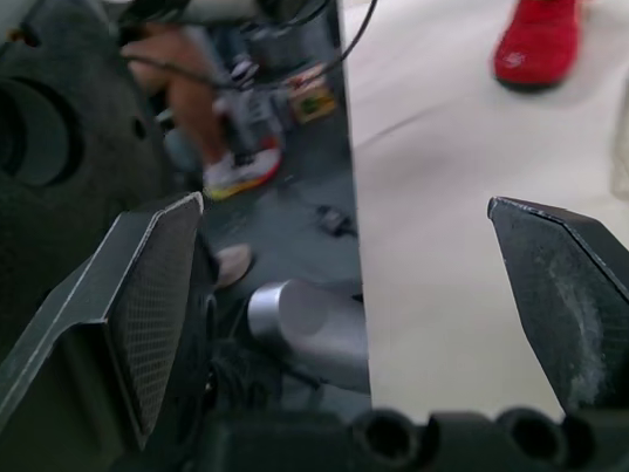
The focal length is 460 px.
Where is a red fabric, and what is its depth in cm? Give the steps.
Position in the image: (538, 49)
Edges: (518, 5), (580, 31)
Size in pixels = √((580 - 518)² + (31 - 5)²) = 67 px
Actual size ≈ 5.8 cm
Depth = focal length × actual size / size in pixels = 460 × 5.8 / 67 = 39.8 cm
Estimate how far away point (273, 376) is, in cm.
45.7
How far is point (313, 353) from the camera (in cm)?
46.3
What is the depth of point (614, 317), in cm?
6.5
